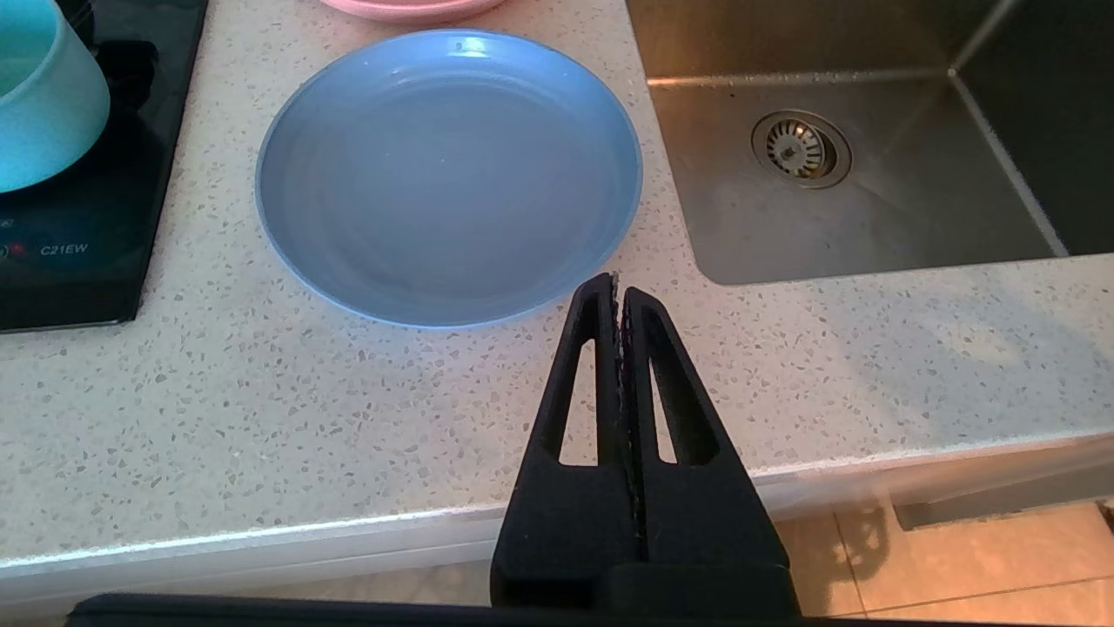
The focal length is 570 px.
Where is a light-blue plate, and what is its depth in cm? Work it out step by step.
Pixel: (447, 173)
Endpoints: (255, 179), (641, 179)
Apparent size = 641 - 255 = 386 px
True size: about 19.2 cm
Depth = focal length * true size / apparent size = 570 * 19.2 / 386 = 28.4 cm
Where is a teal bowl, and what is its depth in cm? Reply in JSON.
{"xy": [43, 96], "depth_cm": 26.3}
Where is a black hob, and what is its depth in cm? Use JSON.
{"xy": [87, 253], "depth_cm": 26.6}
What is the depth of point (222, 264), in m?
0.273
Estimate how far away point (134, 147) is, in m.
0.297
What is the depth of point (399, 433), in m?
0.247
